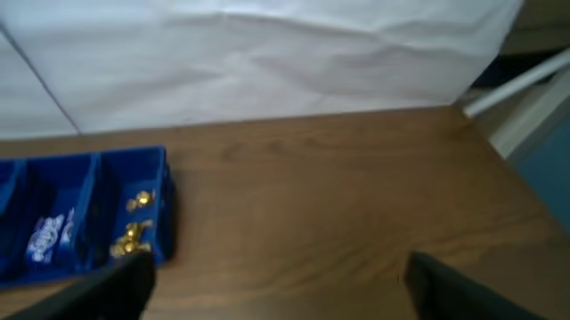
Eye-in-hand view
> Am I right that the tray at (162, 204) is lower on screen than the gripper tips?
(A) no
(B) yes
A
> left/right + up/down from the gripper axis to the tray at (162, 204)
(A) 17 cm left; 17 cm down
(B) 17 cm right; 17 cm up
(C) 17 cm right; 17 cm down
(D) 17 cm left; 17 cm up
A
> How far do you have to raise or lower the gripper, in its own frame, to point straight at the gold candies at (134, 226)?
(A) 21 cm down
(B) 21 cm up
A
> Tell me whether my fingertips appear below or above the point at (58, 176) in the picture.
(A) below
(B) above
A
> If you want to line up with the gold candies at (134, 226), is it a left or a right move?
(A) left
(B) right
A
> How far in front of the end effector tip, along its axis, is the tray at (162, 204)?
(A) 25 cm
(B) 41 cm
A
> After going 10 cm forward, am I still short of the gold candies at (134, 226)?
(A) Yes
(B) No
A
